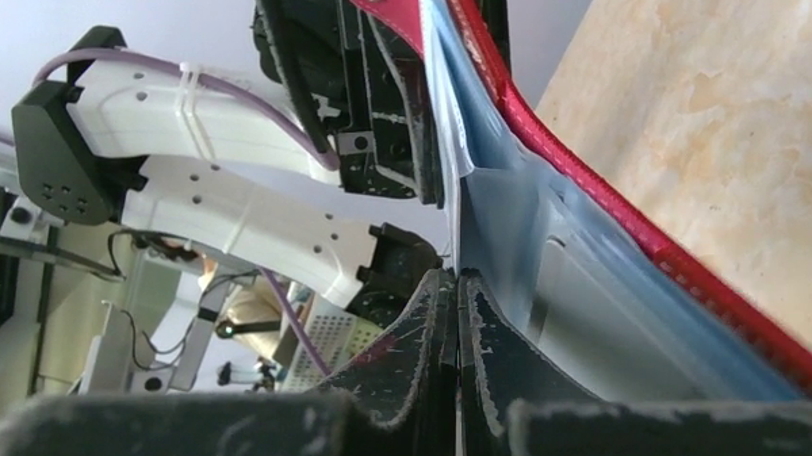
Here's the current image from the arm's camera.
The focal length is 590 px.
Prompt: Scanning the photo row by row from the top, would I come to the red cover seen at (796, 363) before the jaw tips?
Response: No.

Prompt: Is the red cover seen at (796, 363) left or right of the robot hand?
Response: Pretty sure it's right.

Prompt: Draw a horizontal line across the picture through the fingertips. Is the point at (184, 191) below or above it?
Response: In the picture, the point at (184, 191) is above the fingertips.

